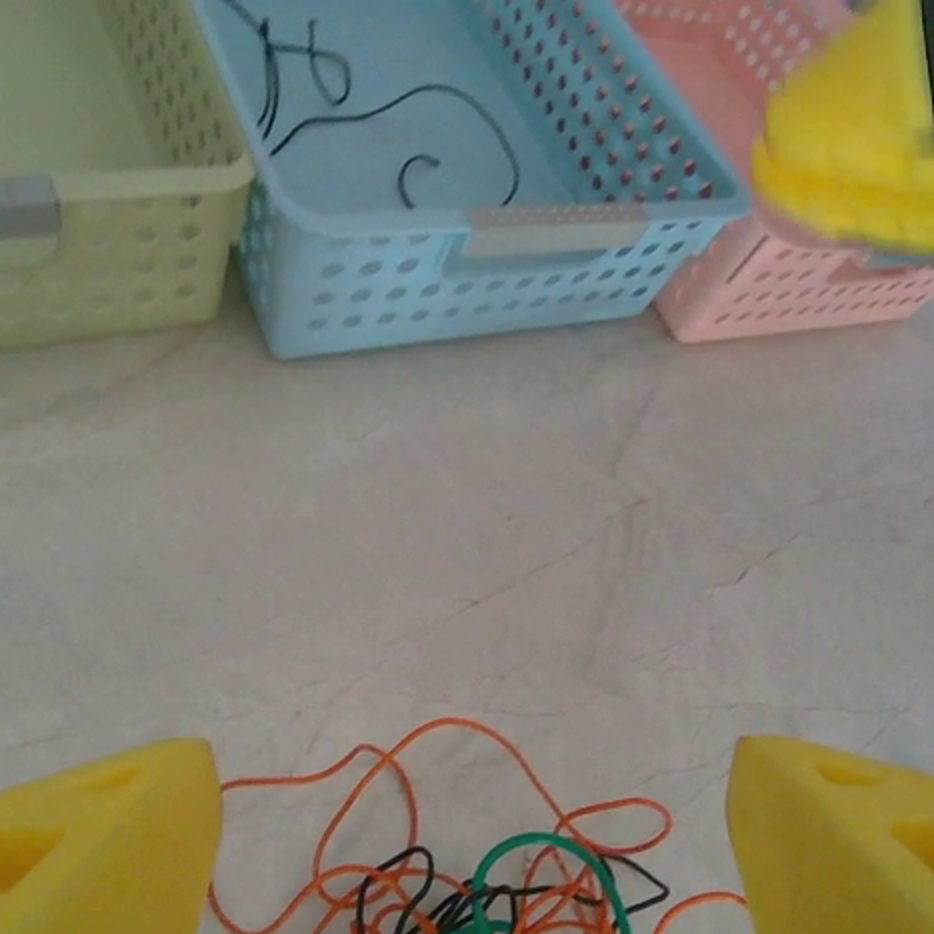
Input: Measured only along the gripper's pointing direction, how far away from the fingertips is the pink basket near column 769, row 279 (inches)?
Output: Estimated 11.7 inches.
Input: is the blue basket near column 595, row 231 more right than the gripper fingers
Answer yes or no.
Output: Yes
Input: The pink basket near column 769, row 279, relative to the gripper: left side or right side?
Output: Right, no doubt.
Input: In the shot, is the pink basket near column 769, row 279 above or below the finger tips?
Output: In the shot, the pink basket near column 769, row 279 is above the finger tips.
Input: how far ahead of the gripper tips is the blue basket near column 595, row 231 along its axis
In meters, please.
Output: 0.236 meters along the approach axis.
